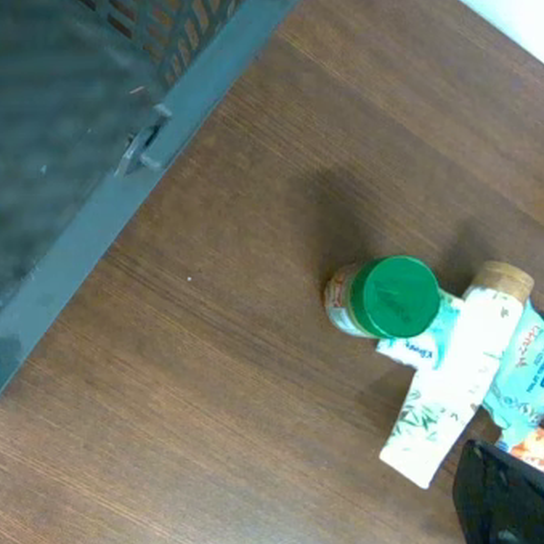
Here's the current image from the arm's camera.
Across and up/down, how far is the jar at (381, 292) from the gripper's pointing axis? right by 5.5 inches, down by 4.3 inches
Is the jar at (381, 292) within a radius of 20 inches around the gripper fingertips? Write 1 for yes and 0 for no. 1
